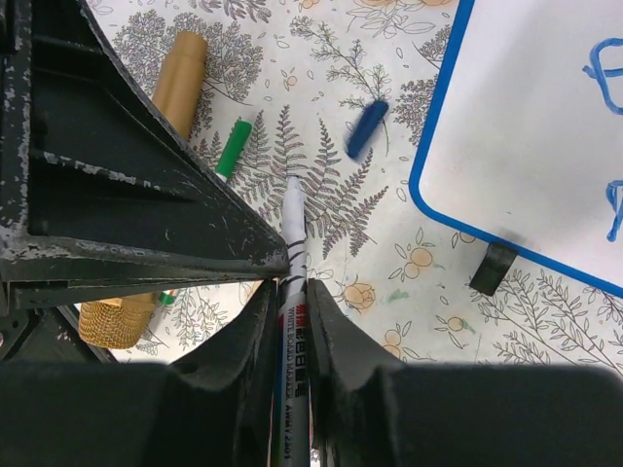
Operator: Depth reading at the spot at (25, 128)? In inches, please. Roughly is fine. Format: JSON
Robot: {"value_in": 4}
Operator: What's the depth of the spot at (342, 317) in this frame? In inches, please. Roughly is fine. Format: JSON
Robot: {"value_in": 4}
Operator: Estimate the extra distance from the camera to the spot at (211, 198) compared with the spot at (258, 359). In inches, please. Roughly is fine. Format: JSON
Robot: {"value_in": 2}
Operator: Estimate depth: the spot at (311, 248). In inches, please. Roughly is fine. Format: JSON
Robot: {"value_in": 11}
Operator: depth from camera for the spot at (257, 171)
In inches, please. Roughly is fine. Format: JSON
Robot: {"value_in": 12}
